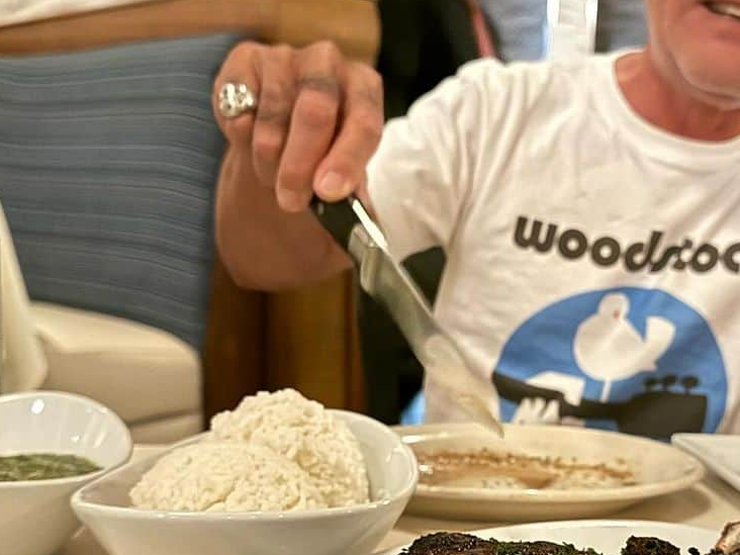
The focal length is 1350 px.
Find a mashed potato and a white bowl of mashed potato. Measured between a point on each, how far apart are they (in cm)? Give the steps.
Mashed potato: pixel (262, 461), depth ~ 65.0 cm
White bowl of mashed potato: pixel (250, 502), depth ~ 62.8 cm
Difference in the image plane ~ 1.8 cm
Depth difference = 65.0 - 62.8 = 2.2 cm
Distance = sqrt(difference in the image plane**2 + depth difference**2) = sqrt(1.8**2 + 2.2**2) = 2.8 cm
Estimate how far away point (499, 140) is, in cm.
143.3
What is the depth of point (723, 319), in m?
1.380
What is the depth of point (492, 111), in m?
1.441
